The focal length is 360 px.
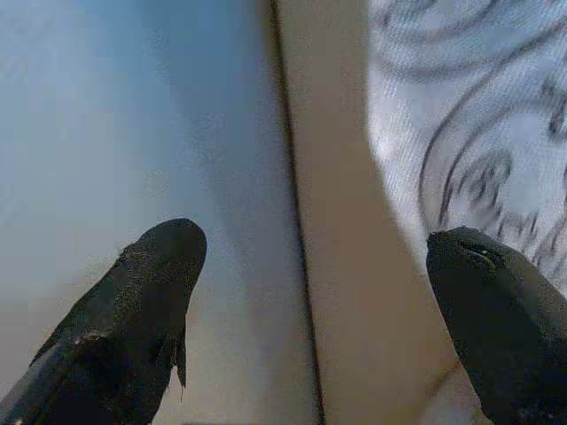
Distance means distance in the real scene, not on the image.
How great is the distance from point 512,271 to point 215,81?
16.4cm

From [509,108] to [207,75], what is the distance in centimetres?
13.7

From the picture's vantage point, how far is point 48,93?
0.134 m

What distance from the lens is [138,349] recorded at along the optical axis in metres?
0.065

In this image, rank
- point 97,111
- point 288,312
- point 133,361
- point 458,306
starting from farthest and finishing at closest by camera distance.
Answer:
1. point 288,312
2. point 97,111
3. point 458,306
4. point 133,361

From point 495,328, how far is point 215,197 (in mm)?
172

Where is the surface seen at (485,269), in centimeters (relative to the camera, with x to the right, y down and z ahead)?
(4.2, 1.2, 7.6)

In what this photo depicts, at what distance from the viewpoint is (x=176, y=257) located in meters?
0.081

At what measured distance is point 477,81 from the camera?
13.1cm

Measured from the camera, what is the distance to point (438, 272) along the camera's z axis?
95 mm

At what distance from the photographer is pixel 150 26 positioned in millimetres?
155

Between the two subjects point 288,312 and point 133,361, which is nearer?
point 133,361

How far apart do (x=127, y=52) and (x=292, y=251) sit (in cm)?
19.0

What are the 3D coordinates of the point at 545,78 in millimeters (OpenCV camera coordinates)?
(90, -47, 125)

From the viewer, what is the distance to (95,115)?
15.0 centimetres

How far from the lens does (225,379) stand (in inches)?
11.52

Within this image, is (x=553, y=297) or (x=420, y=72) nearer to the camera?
(x=553, y=297)

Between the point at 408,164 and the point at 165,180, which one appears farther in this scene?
the point at 165,180

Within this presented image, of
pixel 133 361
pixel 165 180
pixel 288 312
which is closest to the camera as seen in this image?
pixel 133 361

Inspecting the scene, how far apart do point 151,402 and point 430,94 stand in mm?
128

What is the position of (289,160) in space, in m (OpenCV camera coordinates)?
(0.002, -0.037, 0.249)

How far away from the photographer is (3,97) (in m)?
0.124

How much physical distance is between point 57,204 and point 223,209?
0.094m
